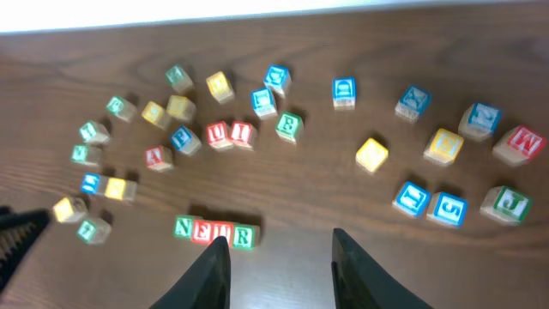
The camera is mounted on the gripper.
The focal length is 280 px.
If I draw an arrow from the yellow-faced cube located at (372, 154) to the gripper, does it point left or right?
Left
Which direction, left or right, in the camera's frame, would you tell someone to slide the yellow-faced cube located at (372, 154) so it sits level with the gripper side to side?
Left
